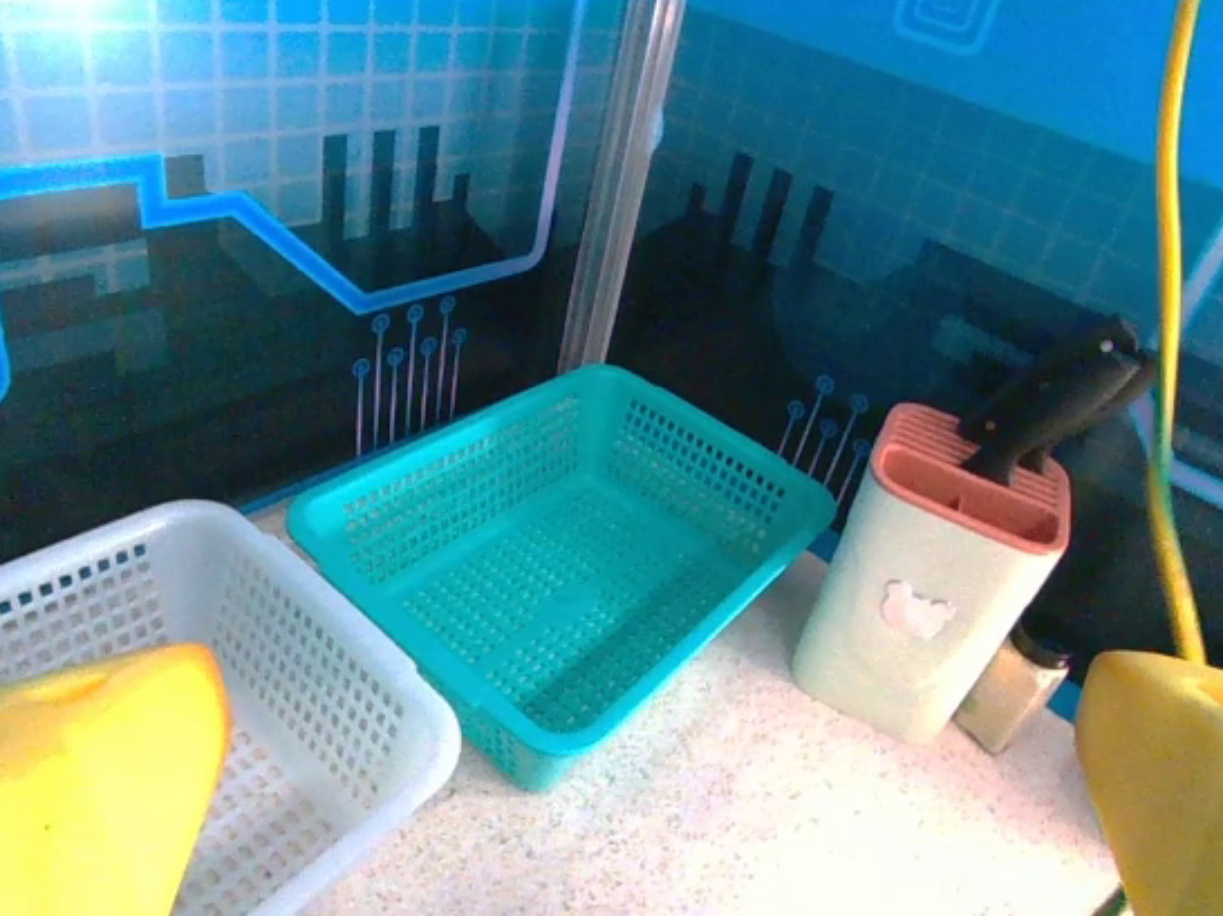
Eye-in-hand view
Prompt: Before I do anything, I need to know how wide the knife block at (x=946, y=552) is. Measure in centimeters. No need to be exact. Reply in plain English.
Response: A grasp on the knife block at (x=946, y=552) requires a jaw opening of about 12 cm.

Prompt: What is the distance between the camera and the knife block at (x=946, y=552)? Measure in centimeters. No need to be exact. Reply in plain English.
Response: By my estimate, the knife block at (x=946, y=552) is 55 cm from the camera.

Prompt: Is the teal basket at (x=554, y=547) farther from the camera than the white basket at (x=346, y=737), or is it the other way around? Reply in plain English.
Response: Ranking the teal basket at (x=554, y=547) and the white basket at (x=346, y=737) by depth, the farther comes out as the teal basket.

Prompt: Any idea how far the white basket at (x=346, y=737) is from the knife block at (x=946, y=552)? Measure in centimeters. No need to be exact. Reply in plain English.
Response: Between the white basket at (x=346, y=737) and the knife block at (x=946, y=552), the distance is 38 cm.

